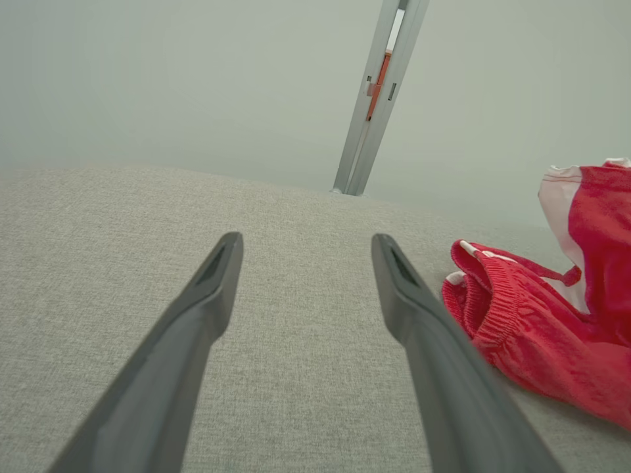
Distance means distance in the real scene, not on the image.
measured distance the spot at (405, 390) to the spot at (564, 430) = 11.6 centimetres
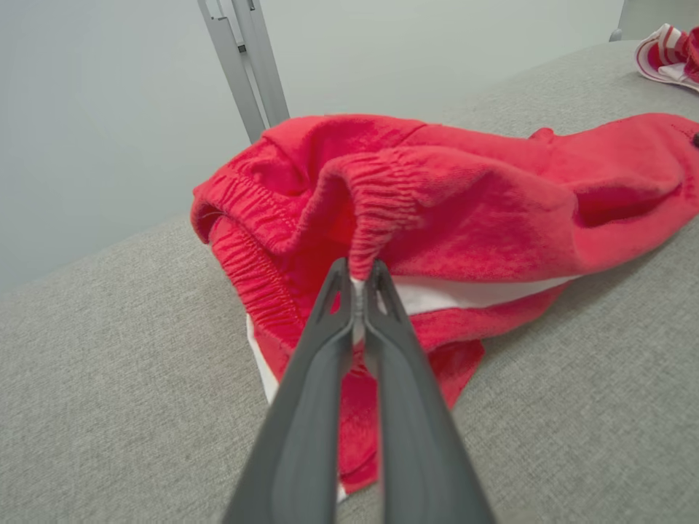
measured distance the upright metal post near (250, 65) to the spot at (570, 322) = 55.9 centimetres
